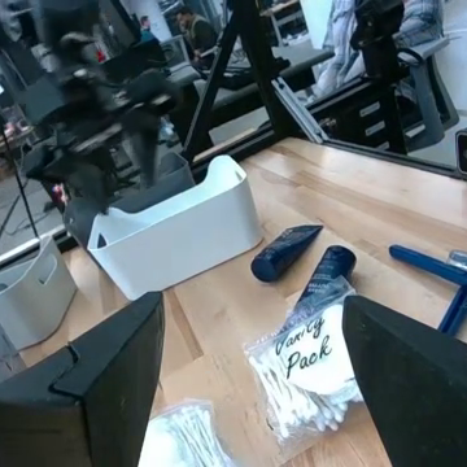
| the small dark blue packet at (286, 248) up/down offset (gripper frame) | down: 9.1 cm |
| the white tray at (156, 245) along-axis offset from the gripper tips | 30.2 cm |
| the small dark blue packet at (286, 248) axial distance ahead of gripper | 27.7 cm |
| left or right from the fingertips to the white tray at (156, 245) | left |
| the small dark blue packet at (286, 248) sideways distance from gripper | right: 5.5 cm |
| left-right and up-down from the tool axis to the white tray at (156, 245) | left: 7.2 cm, down: 9.9 cm |
